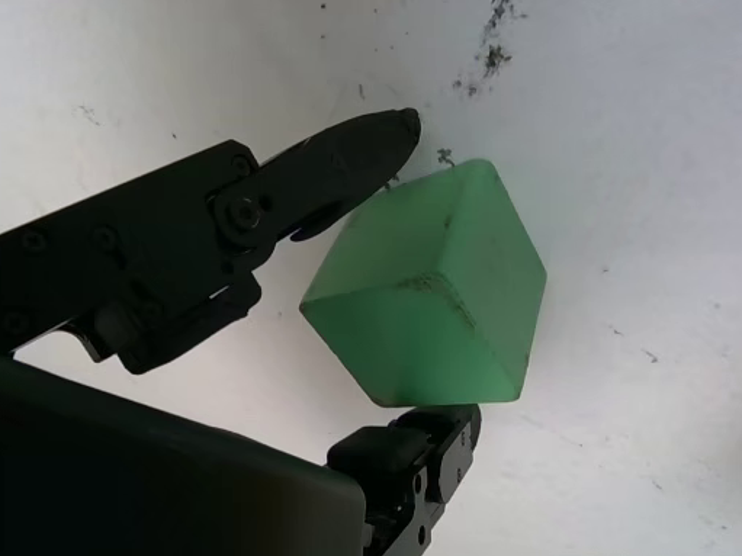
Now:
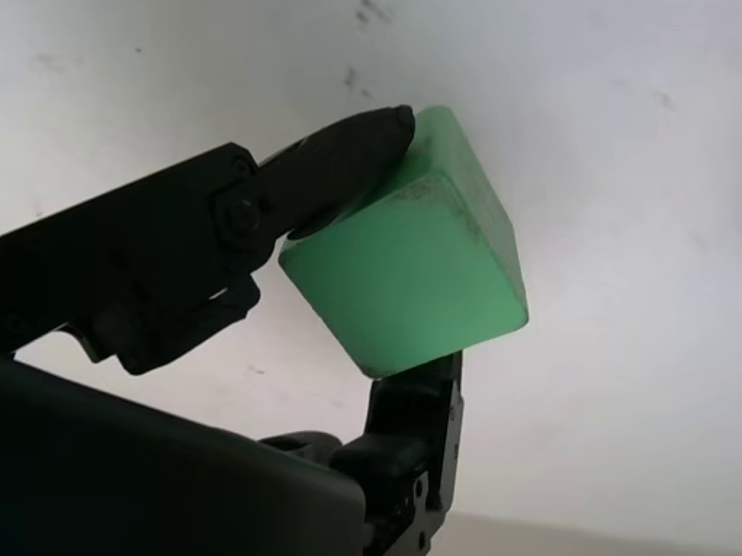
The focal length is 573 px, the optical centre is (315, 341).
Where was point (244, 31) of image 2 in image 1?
hidden
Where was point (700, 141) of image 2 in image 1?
[686, 394]
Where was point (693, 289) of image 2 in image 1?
[651, 516]
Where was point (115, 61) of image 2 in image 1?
[150, 137]
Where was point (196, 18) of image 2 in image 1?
[234, 128]
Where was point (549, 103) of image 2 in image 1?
[549, 312]
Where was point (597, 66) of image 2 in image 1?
[602, 297]
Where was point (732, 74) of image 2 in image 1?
[728, 349]
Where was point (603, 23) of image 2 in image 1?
[615, 265]
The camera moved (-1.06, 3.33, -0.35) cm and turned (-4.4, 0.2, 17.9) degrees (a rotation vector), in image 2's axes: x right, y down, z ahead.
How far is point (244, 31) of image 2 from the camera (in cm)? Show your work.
Match in image 1: hidden, so can't triangulate
Depth by eye ~ 18.6 cm
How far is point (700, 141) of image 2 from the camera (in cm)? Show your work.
Match in image 1: (686, 394)
Lens distortion: small
With the camera's turn undone = (686, 394) rotated by (4.4, -0.2, -17.9) degrees = (676, 234)
Disparity in y = 234 - 141 = 93 px
Pixels from centre = 234 - 341 = -107 px
Depth = (focal length * move down - pixels from centre * move ahead) / disparity = (573 * 3.33 - (-107) * (-0.35)) / 93 = (1908.09 - 37.45) / 93 = 1870.64 / 93 = 20.1 cm
